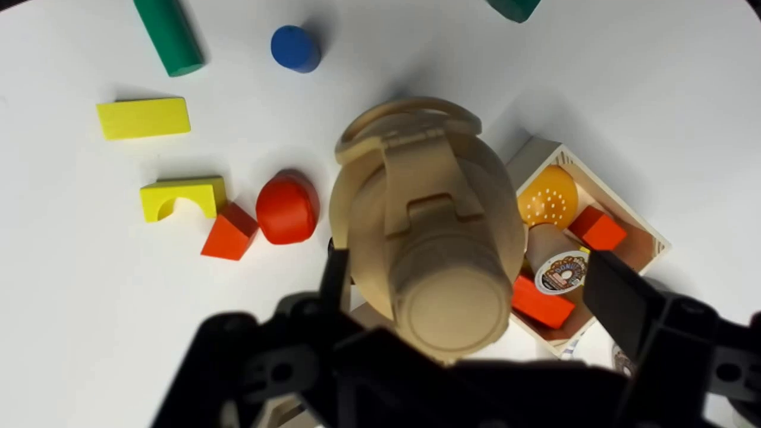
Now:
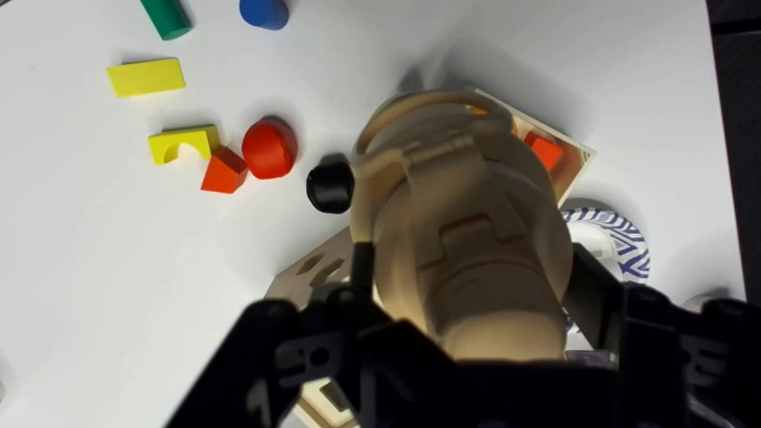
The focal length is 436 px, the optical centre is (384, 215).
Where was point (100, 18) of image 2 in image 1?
[94, 48]
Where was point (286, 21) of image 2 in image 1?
[317, 63]
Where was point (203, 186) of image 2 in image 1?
[204, 251]
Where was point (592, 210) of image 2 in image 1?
hidden
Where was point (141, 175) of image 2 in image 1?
[126, 231]
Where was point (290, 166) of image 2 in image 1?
[312, 229]
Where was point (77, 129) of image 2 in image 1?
[53, 174]
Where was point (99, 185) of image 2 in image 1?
[73, 242]
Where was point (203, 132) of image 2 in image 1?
[210, 186]
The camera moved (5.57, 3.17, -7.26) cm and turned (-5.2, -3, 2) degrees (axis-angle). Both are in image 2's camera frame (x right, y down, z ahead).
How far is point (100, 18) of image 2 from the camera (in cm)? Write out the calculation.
Same point in image 1: (94, 48)
Lens distortion: small
With the camera's turn undone = (94, 48) rotated by (5.2, 3, -2) degrees = (109, 18)
Parallax in x = 109 - 100 = 9 px, too small to triangulate
Depth by eye ~ 45.0 cm
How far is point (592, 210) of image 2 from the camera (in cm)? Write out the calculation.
Same point in image 1: hidden, so can't triangulate
Depth by eye ~ 47.0 cm
